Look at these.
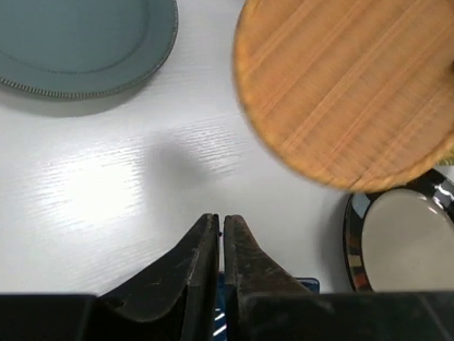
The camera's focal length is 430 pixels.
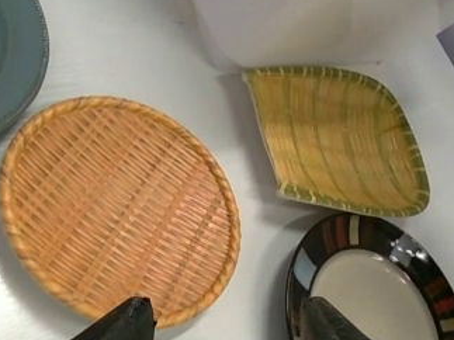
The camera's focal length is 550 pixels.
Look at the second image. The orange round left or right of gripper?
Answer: left
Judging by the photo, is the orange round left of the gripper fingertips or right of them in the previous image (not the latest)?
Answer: right
